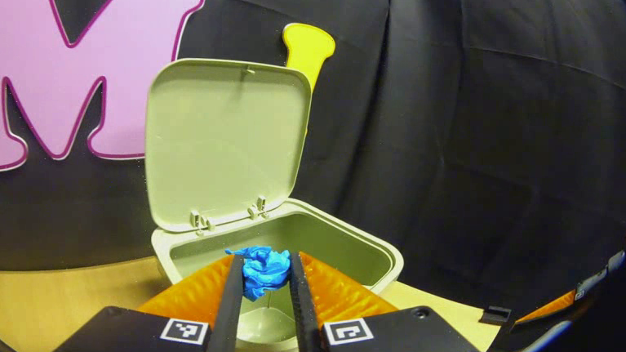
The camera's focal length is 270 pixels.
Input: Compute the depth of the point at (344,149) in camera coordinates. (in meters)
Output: About 0.790 meters.
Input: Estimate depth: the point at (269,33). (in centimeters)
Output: About 40.1 centimeters.
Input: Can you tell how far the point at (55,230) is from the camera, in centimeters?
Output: About 24.7 centimeters.
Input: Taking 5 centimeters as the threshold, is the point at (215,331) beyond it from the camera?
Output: Yes.
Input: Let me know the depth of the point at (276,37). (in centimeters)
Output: About 41.9 centimeters.
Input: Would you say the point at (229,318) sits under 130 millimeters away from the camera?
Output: Yes.
